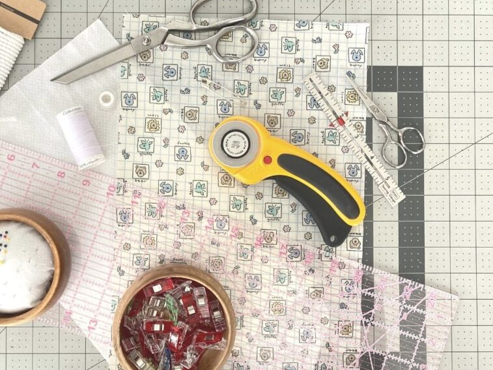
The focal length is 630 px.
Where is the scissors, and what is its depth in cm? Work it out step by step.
Location: (391, 131)
Opposite edges: (346, 75), (414, 154)
Size in the image = √((414 − 346)² + (154 − 75)²) = 104 px
Physical size ≈ 10.2 cm
Depth = focal length × physical size ÷ size in the image = 630 × 10.2 ÷ 104 = 61.8 cm
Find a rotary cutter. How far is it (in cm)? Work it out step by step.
Location: (288, 174)
Opposite edges: (216, 127), (362, 221)
Size in the image = √((362 − 216)² + (221 − 127)²) = 174 px
Physical size ≈ 16.3 cm
Depth = focal length × physical size ÷ size in the image = 630 × 16.3 ÷ 174 = 59.0 cm
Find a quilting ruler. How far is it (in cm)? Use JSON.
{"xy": [270, 264], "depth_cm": 62.1}
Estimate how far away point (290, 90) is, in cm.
61.9
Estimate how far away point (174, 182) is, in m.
0.62
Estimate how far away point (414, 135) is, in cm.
62.7
